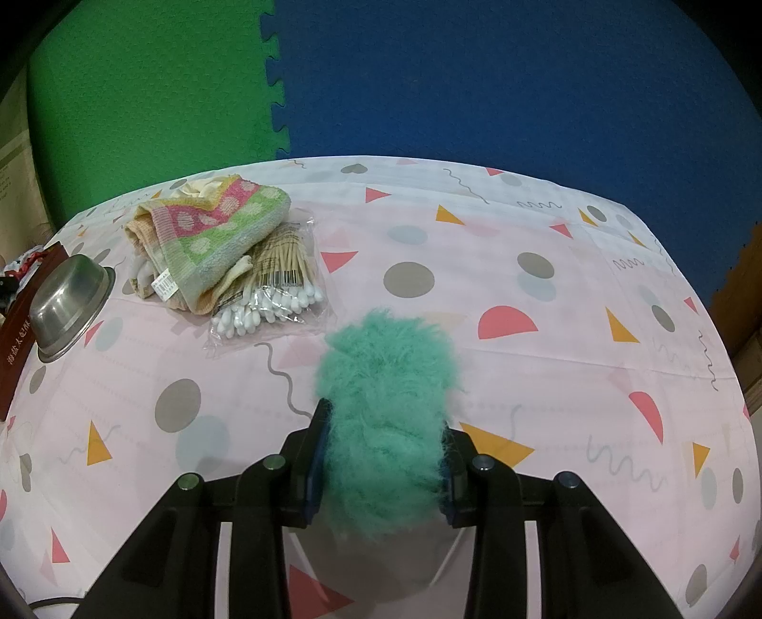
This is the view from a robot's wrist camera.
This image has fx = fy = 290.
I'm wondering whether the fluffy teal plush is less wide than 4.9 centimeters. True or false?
true
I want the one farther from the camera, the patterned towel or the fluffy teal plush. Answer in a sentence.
In this photo, of the patterned towel and the fluffy teal plush, the more distant one is the patterned towel.
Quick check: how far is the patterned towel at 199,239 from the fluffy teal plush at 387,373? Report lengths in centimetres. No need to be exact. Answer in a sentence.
Going straight from the patterned towel at 199,239 to the fluffy teal plush at 387,373 covers 13 centimeters.
